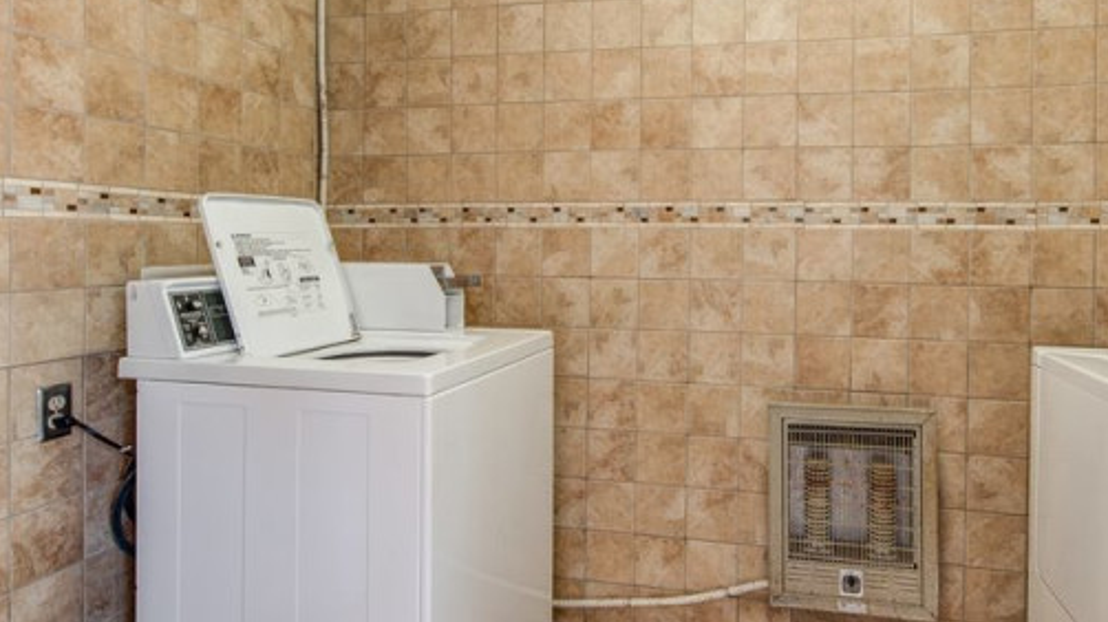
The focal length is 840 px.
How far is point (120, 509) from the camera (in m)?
1.916
